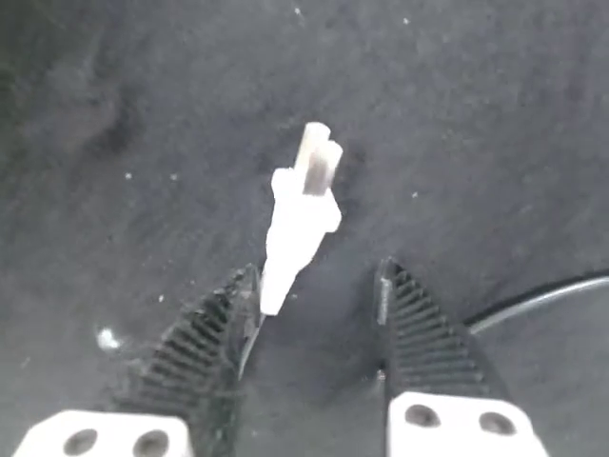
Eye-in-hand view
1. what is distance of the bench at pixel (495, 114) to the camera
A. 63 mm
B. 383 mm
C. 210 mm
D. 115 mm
D
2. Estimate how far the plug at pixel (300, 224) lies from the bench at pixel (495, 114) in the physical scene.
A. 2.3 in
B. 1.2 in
A
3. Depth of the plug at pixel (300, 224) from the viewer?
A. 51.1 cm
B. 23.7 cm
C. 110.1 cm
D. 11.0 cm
D
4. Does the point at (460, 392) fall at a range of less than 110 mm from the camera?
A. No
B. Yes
B
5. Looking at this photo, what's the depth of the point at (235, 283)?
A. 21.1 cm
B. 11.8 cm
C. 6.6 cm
B
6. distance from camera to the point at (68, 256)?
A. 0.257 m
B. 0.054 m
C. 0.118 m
C
